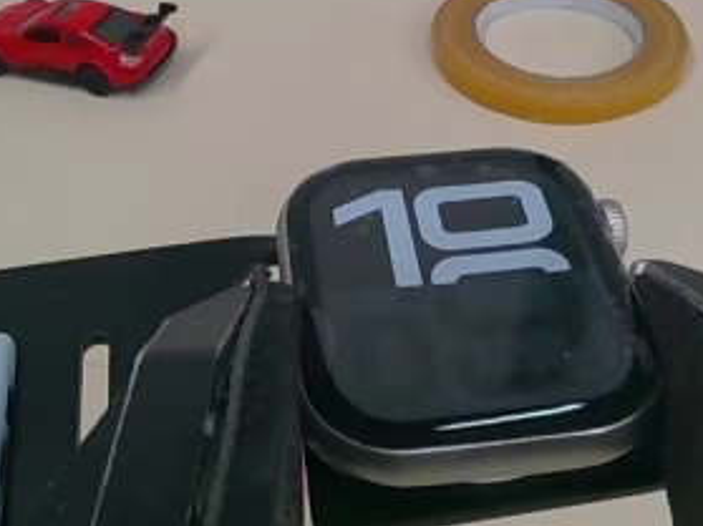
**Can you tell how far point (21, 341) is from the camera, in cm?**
12.0 centimetres.

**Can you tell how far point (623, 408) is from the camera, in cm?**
9.2 centimetres.

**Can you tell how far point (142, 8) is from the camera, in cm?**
50.2 centimetres.

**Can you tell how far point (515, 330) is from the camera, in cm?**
9.8 centimetres.

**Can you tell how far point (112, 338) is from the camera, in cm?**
12.0 centimetres.

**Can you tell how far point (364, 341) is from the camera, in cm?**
9.9 centimetres.

